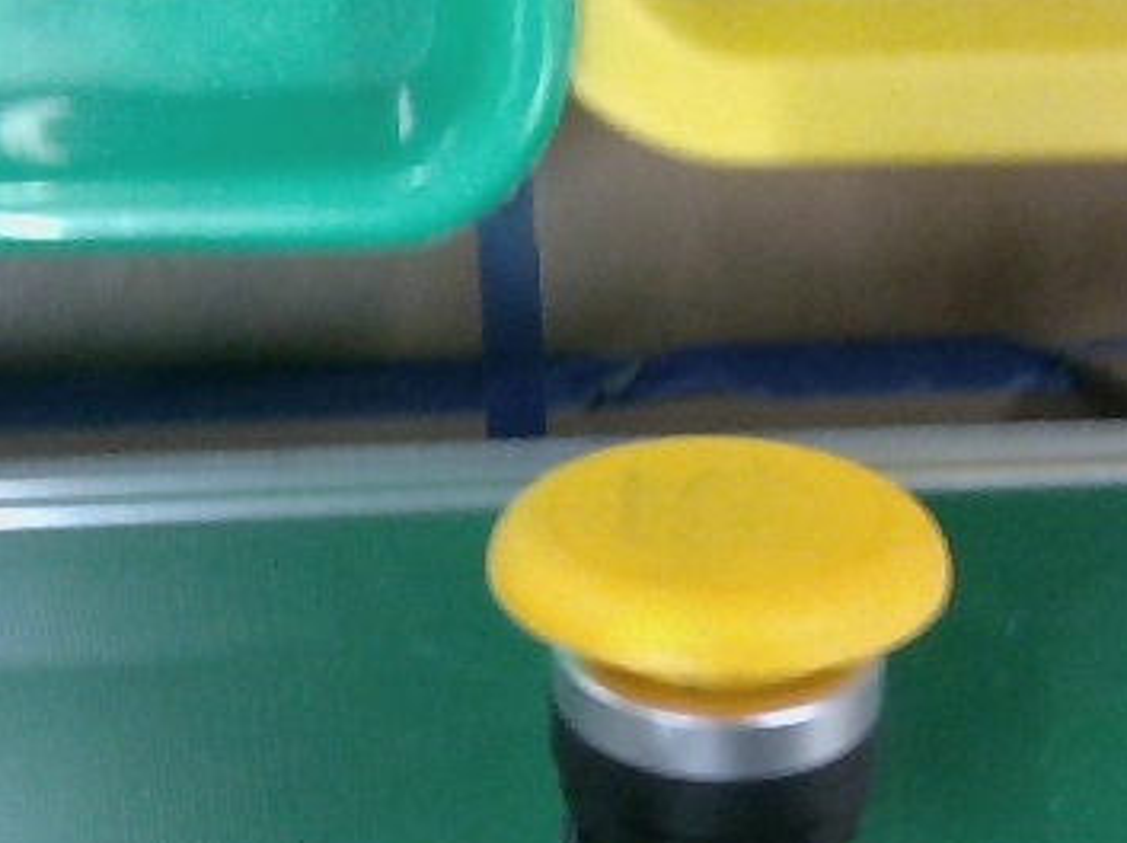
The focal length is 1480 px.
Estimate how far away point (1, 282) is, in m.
0.240
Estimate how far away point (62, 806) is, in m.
0.191
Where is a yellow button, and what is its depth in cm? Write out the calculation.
Pixel: (735, 566)
Edges: (490, 565), (949, 565)
Size in the image = 949 - 490 = 459 px
Real size ≈ 4.1 cm
Distance = focal length × real size / size in the image = 1480 × 4.1 / 459 = 13.2 cm
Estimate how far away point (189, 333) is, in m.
0.243
